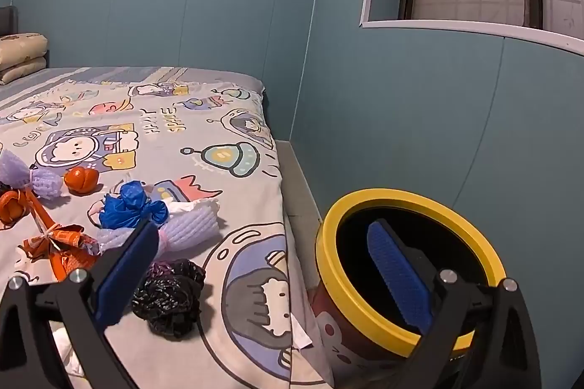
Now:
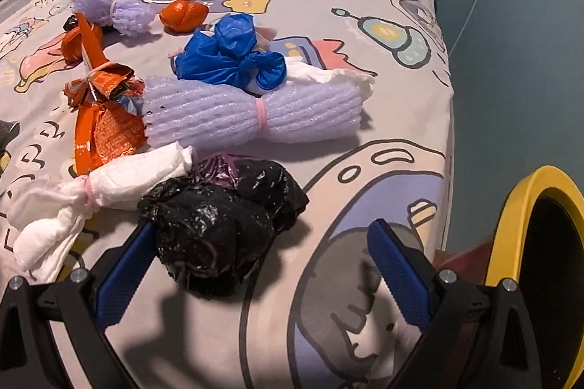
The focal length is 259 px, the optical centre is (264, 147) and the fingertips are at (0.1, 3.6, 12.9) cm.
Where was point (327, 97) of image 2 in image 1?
[195, 217]
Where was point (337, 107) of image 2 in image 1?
[202, 221]
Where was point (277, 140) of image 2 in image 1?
[177, 249]
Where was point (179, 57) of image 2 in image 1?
[101, 215]
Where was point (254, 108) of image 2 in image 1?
[160, 235]
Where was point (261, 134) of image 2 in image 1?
[167, 249]
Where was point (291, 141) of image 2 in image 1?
[185, 248]
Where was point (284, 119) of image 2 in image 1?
[177, 237]
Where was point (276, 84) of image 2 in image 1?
[164, 219]
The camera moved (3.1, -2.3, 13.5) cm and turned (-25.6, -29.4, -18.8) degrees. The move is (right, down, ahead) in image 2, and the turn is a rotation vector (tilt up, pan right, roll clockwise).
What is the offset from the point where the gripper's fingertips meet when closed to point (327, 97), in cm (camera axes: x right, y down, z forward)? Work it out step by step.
Same point in image 1: (195, 217)
Lens distortion: small
With the camera's turn undone = (195, 217) rotated by (25.6, 29.4, 18.8) degrees = (332, 95)
Disparity in x = 332 - 327 = 5 px, too small to triangulate
Estimated depth ~ 16.7 cm
Right of the camera ~ 4.2 cm
Down from the camera ~ -3.4 cm
From the fingertips = (right, down, depth) - fingertips = (4.2, -3.4, 16.7) - (0.1, 3.6, 12.9) = (4.1, -7.0, 3.8) cm
Between the fingers? no
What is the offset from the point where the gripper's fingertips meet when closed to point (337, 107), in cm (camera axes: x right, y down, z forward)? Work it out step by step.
Same point in image 1: (202, 221)
Lens distortion: small
With the camera's turn undone = (202, 221) rotated by (25.6, 29.4, 18.8) degrees = (337, 101)
Disparity in y = 101 - 107 = -6 px, too small to triangulate
Estimated depth ~ 16.8 cm
Right of the camera ~ 5.0 cm
Down from the camera ~ -2.7 cm
From the fingertips = (right, down, depth) - fingertips = (5.0, -2.7, 16.8) - (0.1, 3.6, 12.9) = (4.9, -6.3, 3.9) cm
Between the fingers? no
